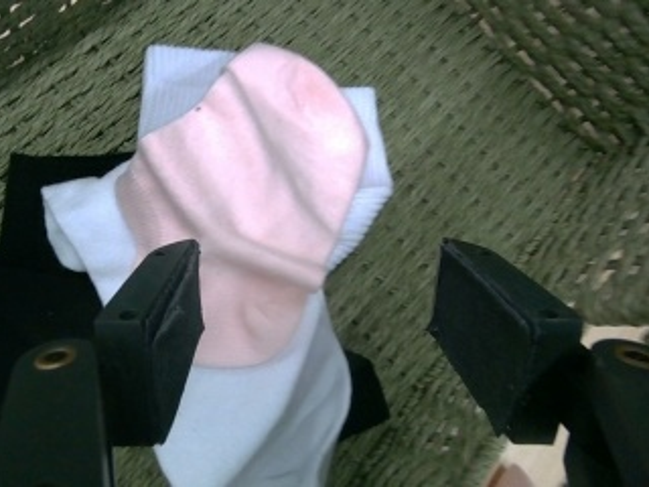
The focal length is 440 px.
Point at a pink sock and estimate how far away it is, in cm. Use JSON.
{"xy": [238, 181], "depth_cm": 16.2}
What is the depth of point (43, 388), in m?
0.060
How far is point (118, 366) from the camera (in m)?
0.068
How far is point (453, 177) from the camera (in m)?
0.245
